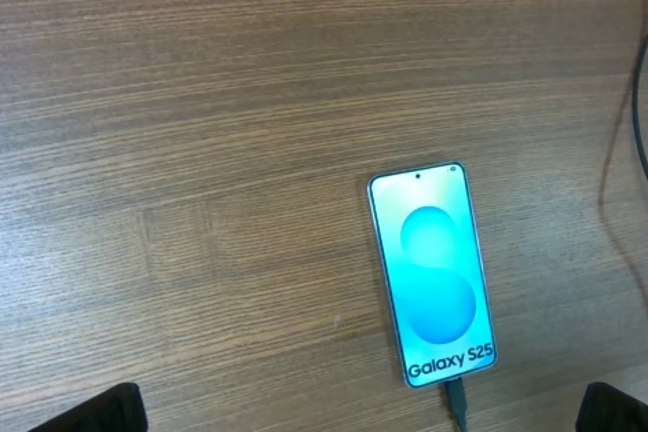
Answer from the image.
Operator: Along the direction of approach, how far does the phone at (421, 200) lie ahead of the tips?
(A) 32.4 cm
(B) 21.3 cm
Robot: (B)
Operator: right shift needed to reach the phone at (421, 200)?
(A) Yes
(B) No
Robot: (A)
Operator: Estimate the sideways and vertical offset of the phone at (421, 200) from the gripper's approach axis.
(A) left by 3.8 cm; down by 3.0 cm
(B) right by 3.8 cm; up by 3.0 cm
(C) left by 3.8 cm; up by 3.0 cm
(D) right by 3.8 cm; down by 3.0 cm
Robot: (D)
